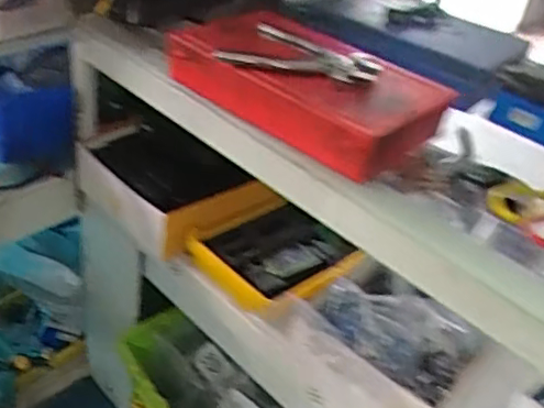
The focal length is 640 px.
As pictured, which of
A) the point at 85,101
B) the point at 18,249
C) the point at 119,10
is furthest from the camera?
the point at 18,249

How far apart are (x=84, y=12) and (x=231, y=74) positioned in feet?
1.027

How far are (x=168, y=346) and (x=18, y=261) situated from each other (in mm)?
366

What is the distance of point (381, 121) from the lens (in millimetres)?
722

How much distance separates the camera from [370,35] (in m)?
0.904

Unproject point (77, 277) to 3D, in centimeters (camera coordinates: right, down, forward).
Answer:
(-37.6, 14.3, 121.4)

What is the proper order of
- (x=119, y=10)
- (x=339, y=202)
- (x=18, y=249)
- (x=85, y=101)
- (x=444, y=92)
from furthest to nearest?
(x=18, y=249) > (x=85, y=101) > (x=119, y=10) > (x=444, y=92) > (x=339, y=202)

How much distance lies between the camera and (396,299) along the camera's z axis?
3.015 feet

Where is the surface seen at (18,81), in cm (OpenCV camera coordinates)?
(-42.6, -20.5, 104.4)

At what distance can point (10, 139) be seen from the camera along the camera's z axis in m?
1.126

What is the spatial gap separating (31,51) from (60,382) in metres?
0.739

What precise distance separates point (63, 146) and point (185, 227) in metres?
0.271

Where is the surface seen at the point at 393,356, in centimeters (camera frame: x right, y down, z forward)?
(15.3, 19.3, 83.3)

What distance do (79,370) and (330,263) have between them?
743 mm

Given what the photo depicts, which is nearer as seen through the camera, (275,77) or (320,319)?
(275,77)

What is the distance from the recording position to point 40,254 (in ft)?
4.009

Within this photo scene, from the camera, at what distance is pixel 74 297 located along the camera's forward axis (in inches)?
49.73

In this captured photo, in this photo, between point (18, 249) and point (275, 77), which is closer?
point (275, 77)

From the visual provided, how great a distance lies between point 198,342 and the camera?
1.200m

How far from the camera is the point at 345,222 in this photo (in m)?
0.703

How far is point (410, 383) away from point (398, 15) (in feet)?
1.662

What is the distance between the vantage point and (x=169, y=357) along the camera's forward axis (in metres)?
1.123

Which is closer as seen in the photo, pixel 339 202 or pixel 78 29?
pixel 339 202
